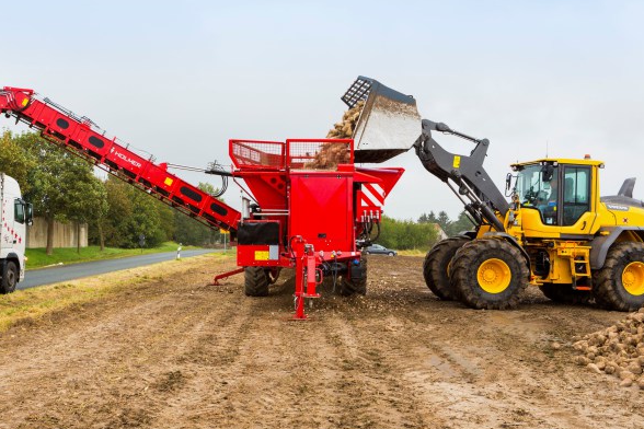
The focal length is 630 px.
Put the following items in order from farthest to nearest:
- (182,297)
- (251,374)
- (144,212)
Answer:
(144,212) > (182,297) > (251,374)

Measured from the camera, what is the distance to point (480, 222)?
14328 mm

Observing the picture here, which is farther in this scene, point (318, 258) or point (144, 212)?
point (144, 212)

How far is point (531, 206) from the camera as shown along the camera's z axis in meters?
13.5

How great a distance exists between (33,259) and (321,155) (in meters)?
26.4

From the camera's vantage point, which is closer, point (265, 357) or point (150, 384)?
point (150, 384)

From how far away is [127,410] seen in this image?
17.0 feet

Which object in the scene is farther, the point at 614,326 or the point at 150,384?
the point at 614,326

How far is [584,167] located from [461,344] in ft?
19.7

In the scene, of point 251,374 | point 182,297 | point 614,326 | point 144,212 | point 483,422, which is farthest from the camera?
point 144,212

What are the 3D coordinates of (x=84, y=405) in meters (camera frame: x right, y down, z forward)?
(-2.02, 1.63, 5.29)

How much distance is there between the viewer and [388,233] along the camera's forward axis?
6519 centimetres

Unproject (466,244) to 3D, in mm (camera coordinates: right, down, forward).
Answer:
(2774, 585, 12391)

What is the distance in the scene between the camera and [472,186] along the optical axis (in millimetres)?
14011

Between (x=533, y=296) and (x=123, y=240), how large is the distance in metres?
61.3

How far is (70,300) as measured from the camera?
14407mm

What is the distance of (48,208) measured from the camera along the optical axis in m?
37.4

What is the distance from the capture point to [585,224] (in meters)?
13.1

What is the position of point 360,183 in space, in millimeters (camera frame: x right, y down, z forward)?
(756, -609, 12496)

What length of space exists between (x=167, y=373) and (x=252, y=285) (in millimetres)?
7482

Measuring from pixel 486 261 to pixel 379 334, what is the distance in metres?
3.64

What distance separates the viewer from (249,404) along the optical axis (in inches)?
217

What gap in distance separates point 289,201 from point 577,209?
590 centimetres
